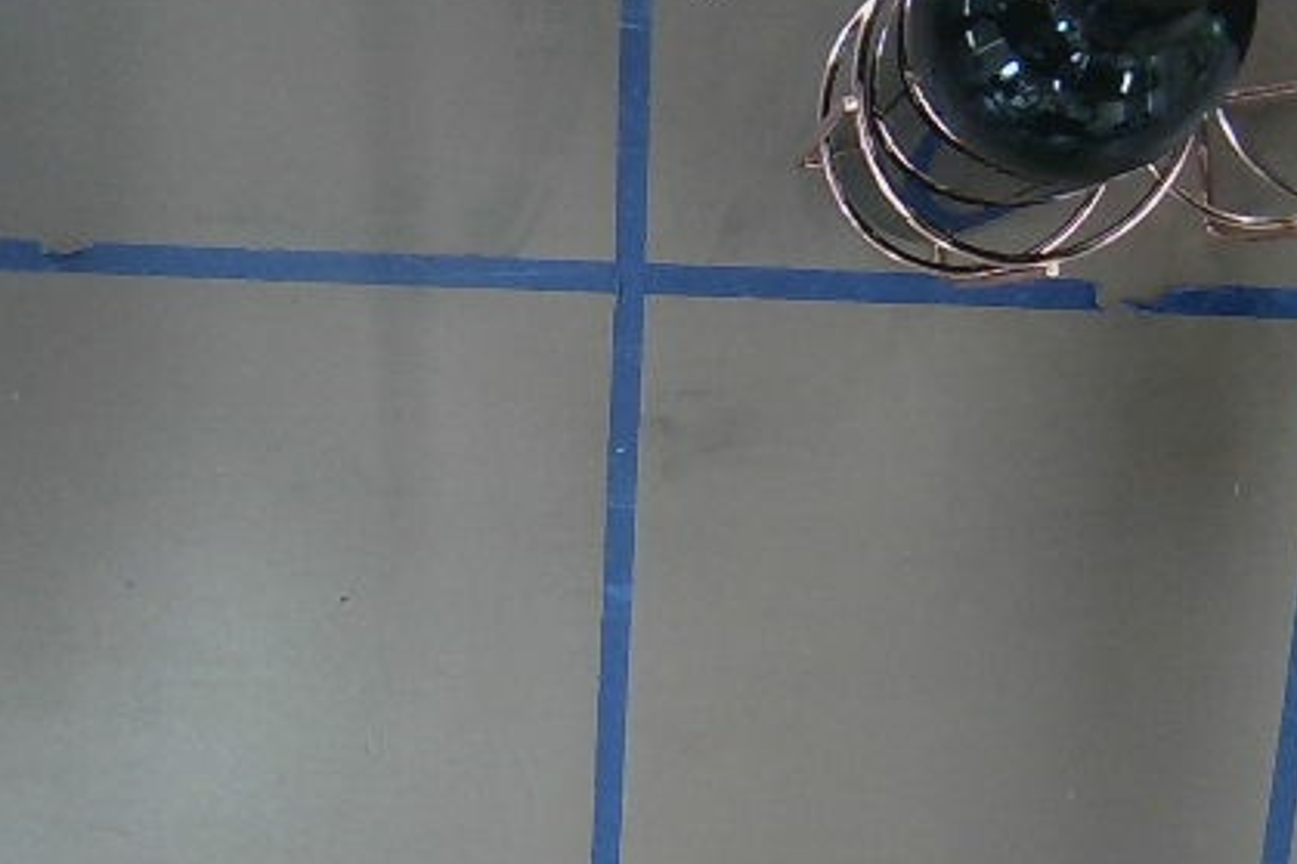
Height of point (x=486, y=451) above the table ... 0 mm.
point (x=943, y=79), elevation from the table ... 158 mm.
